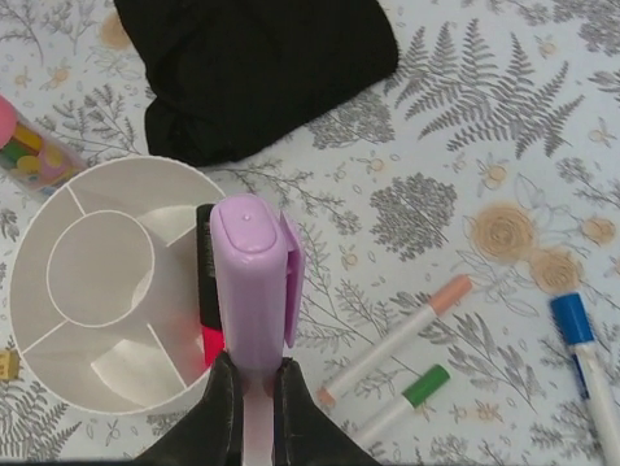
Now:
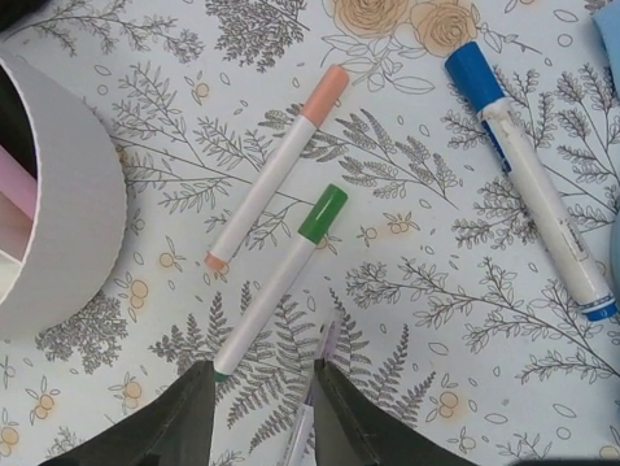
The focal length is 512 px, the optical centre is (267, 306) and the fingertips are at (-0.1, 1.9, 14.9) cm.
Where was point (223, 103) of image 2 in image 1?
[365, 274]
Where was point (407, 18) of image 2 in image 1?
[527, 257]
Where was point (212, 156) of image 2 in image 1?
[345, 312]
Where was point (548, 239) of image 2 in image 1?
[610, 463]
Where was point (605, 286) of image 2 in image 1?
out of view
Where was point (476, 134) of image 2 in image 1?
[564, 360]
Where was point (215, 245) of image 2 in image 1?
[331, 384]
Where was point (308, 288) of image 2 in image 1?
[397, 442]
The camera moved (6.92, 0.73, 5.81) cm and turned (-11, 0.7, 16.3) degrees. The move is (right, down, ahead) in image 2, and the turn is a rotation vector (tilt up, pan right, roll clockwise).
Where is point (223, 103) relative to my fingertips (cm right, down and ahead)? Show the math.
In image 1: (365, 274)
Lens distortion: small
Without the rotation = (365, 274) rotated by (11, -0.7, -16.3) degrees = (334, 148)
Parallax in x = 334 - 223 = 111 px
Pixels from centre = 334 - 267 = 67 px
Depth = (focal length · move right - pixels from centre · move ahead) / parallax = (512 · 6.92 - 67 · 5.81) / 111 = (3543.04 - 389.27) / 111 = 3153.77 / 111 = 28.4 cm
Right of the camera ≈ -2.5 cm
Down from the camera ≈ -11.4 cm
From the fingertips = (right, down, depth) - fingertips = (-2.5, -11.4, 28.4) - (-0.1, 1.9, 14.9) = (-2.4, -13.3, 13.5) cm
Between the fingers? no
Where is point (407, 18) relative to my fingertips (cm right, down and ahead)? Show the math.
In image 1: (527, 257)
Lens distortion: small
Without the rotation = (527, 257) rotated by (11, -0.7, -16.3) degrees = (493, 82)
Parallax in x = 493 - 407 = 86 px
Pixels from centre = 493 - 267 = 226 px
Depth = (focal length · move right - pixels from centre · move ahead) / parallax = (512 · 6.92 - 226 · 5.81) / 86 = (3543.04 - 1313.06) / 86 = 2229.98 / 86 = 25.9 cm
Right of the camera ≈ 7.2 cm
Down from the camera ≈ -14.8 cm
From the fingertips = (right, down, depth) - fingertips = (7.2, -14.8, 25.9) - (-0.1, 1.9, 14.9) = (7.3, -16.7, 11.0) cm
Between the fingers? no
